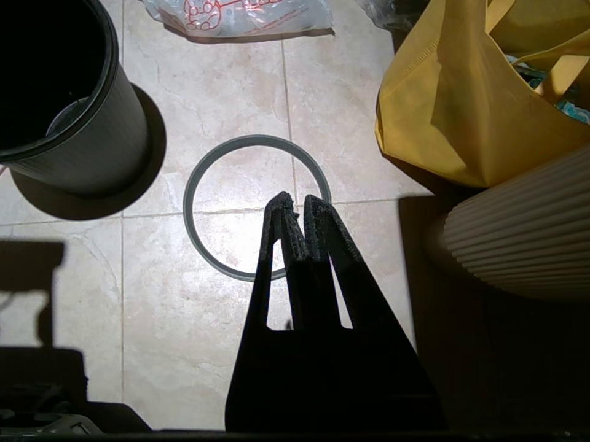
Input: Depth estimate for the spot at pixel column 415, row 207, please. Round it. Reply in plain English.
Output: Measured from the camera, the spot at pixel column 415, row 207 is 0.71 meters away.
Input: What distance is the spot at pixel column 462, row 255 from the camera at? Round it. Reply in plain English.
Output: The camera is separated from the spot at pixel column 462, row 255 by 0.58 meters.
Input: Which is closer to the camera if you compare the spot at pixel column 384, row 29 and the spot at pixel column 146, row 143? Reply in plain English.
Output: When the spot at pixel column 384, row 29 and the spot at pixel column 146, row 143 are compared by distance to the camera, the closer is the spot at pixel column 146, row 143.
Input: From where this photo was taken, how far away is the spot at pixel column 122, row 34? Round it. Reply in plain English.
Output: The distance between the lens and the spot at pixel column 122, row 34 is 0.73 meters.
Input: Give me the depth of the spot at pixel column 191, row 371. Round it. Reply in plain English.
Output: Measured from the camera, the spot at pixel column 191, row 371 is 0.63 meters away.
